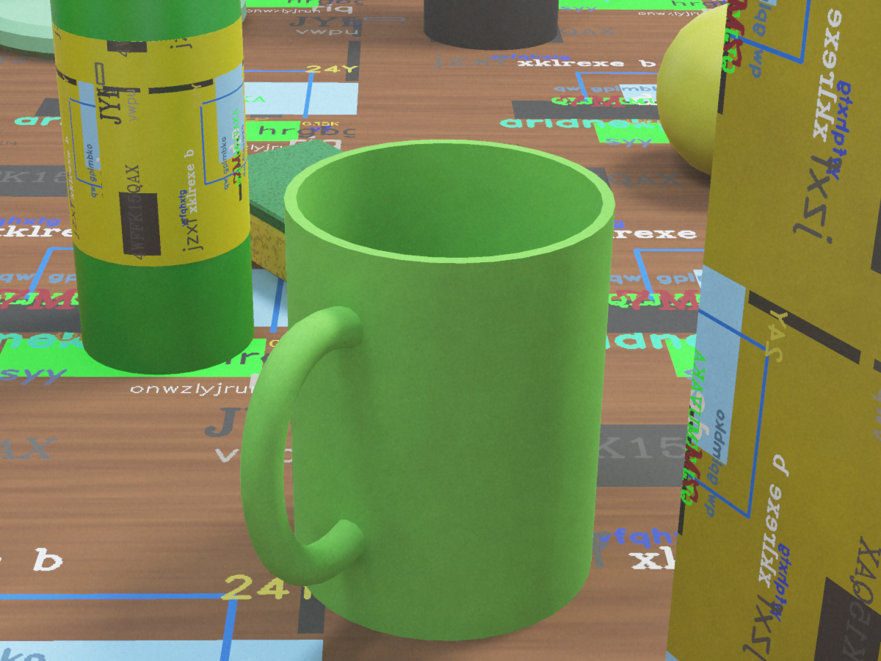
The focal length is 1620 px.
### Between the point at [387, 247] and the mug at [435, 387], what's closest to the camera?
the mug at [435, 387]

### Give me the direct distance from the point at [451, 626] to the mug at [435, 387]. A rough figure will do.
roughly 3 inches

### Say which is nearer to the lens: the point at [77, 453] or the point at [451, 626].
the point at [451, 626]

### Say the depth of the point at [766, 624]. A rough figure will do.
roughly 14 inches

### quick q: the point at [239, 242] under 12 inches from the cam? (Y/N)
N

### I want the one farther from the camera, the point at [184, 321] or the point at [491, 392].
the point at [184, 321]

